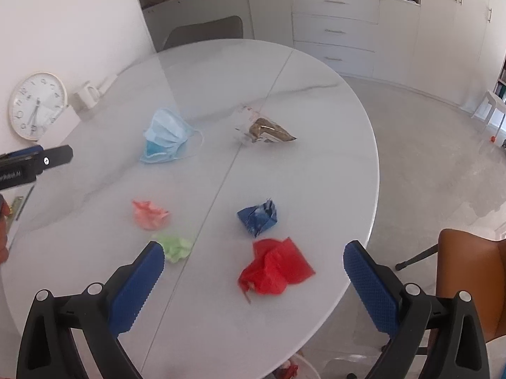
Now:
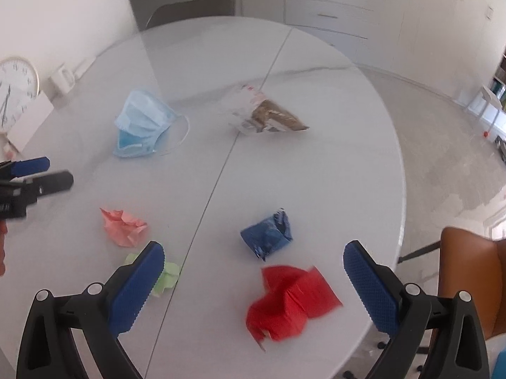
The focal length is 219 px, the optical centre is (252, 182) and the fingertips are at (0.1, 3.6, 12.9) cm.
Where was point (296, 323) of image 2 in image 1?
[277, 284]
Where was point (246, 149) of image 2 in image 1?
[248, 156]
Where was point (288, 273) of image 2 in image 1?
[271, 244]
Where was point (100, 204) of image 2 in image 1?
[130, 197]
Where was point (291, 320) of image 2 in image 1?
[272, 279]
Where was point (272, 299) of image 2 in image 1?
[258, 261]
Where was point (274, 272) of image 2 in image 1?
[261, 244]
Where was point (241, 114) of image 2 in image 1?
[241, 129]
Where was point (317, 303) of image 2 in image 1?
[295, 270]
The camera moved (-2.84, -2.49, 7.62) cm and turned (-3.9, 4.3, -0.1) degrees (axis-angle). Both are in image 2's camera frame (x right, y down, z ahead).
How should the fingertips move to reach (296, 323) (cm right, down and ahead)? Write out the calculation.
In image 1: (277, 284)
Lens distortion: too large to triangulate
Estimated depth: about 15.1 cm
Right of the camera: about 3.6 cm
Down from the camera: about 11.7 cm
From the fingertips = (right, down, depth) - fingertips = (3.6, 11.7, 15.1) - (0.1, 3.6, 12.9) = (3.5, 8.1, 2.2) cm
Between the fingers? no
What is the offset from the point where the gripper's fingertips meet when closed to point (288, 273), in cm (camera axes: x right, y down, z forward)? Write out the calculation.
In image 1: (271, 244)
Lens distortion: too large to triangulate
Estimated depth: about 17.6 cm
Right of the camera: about 3.1 cm
Down from the camera: about 7.8 cm
From the fingertips = (right, down, depth) - fingertips = (3.1, 7.8, 17.6) - (0.1, 3.6, 12.9) = (3.0, 4.2, 4.7) cm
Between the fingers? no
